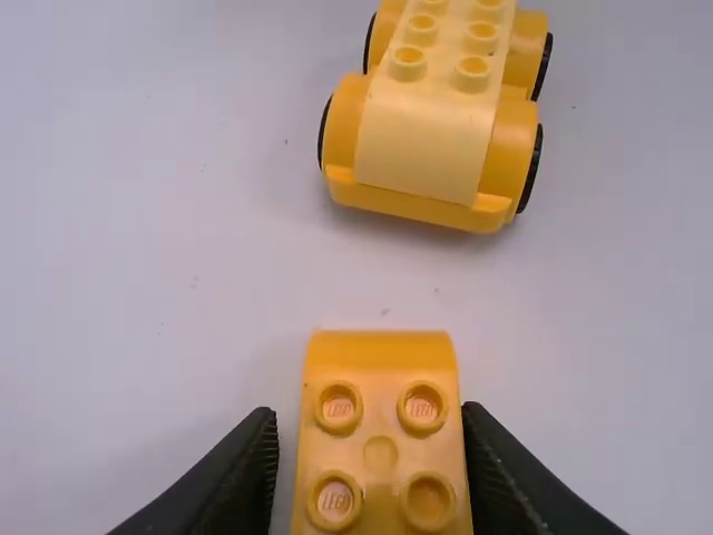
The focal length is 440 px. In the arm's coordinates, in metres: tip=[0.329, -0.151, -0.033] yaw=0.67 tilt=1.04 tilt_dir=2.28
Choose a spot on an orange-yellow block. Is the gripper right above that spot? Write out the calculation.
Orange-yellow block: pixel (381, 455)
Where the gripper would land: (368, 429)
Gap right in the picture ≈ 0.003 m
Gap up in the picture ≈ -0.007 m
Picture right, in the arm's axes = (cos(yaw), sin(yaw)) = (cos(0.67), sin(0.67)) = (0.784, 0.621)
Picture up, in the arm's axes = (-sin(yaw), cos(yaw)) = (-0.621, 0.784)
Move = gap right · picture right + gap up · picture up = 0.003 · (0.784, 0.621) + (-0.007) · (-0.621, 0.784) = (0.007, -0.004) m
New position = tip + move = (0.329, -0.151) + (0.007, -0.004) = (0.336, -0.155) m
Distance to move = √(0.007² + (-0.004)²) = 0.008 m
Lined up (within 0.02 m)? 0.008 < 0.02, so yes
